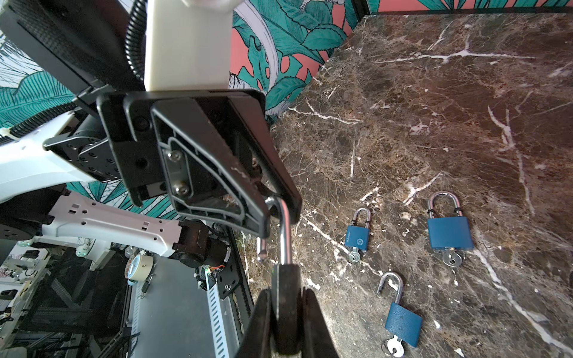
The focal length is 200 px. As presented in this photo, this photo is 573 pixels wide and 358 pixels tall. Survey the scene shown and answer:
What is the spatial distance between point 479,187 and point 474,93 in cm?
16.3

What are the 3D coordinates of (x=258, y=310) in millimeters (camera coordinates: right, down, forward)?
(-10, 44, 75)

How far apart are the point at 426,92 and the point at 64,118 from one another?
1.820 ft

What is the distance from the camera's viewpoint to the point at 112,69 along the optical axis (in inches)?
5.63

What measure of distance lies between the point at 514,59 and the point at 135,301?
3.739ft

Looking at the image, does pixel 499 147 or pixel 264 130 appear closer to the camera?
pixel 264 130

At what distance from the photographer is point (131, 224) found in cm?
37.9

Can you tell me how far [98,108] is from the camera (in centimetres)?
10.1

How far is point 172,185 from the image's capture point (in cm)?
11.9

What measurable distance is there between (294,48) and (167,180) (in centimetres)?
66.7

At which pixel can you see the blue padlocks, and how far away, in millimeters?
(403,322), 260 millimeters

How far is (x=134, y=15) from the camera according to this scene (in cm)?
12.5

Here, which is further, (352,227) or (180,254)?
(180,254)

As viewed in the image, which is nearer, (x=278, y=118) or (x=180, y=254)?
(x=180, y=254)

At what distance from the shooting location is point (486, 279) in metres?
0.242

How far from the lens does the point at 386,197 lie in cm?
35.4

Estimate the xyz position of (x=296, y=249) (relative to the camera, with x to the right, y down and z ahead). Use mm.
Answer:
(26, 125, 420)

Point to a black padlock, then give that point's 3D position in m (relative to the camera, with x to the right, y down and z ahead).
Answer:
[285, 279], at (0.001, 0.035, 0.081)

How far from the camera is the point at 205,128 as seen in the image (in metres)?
0.099
